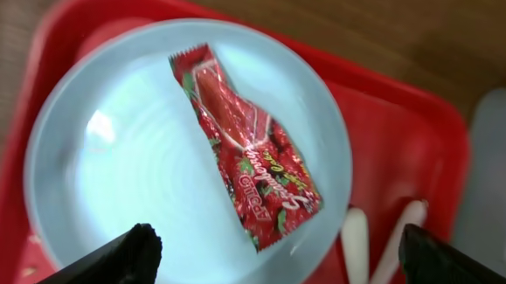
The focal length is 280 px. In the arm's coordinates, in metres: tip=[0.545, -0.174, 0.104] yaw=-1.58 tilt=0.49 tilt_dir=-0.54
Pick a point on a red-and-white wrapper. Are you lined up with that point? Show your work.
Red-and-white wrapper: at (249, 155)
Where the gripper would land: (242, 185)
Gap right in the image ~ 0.005 m
Gap up in the image ~ 0.019 m
Image right, in the arm's axes = (cos(yaw), sin(yaw)) = (cos(-1.58), sin(-1.58)) = (-0.009, -1.000)
Image up, in the arm's axes = (-sin(yaw), cos(yaw)) = (1.000, -0.009)
Move = gap right * image right + gap up * image up = 0.005 * (-0.009, -1.000) + 0.019 * (1.000, -0.009) = (0.019, -0.005) m
New position = tip + move = (0.545, -0.174) + (0.019, -0.005) = (0.564, -0.179) m
Distance to move = sqrt(0.019**2 + (-0.005)**2) = 0.01965 m
Lined up (within 0.02 m)? 0.01965 < 0.02, so yes
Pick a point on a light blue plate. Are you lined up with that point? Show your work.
Light blue plate: at (157, 173)
Where the gripper would land: (242, 185)
Gap right in the image ~ -0.053 m
Gap up in the image ~ 0.008 m
Image right, in the arm's axes = (cos(yaw), sin(yaw)) = (cos(-1.58), sin(-1.58)) = (-0.009, -1.000)
Image up, in the arm's axes = (-sin(yaw), cos(yaw)) = (1.000, -0.009)
Move = gap right * image right + gap up * image up = -0.053 * (-0.009, -1.000) + 0.008 * (1.000, -0.009) = (0.008, 0.053) m
New position = tip + move = (0.545, -0.174) + (0.008, 0.053) = (0.553, -0.121) m
Distance to move = sqrt(0.008**2 + 0.053**2) = 0.054 m
Lined up (within 0.02 m)? 0.054 >= 0.02, so no
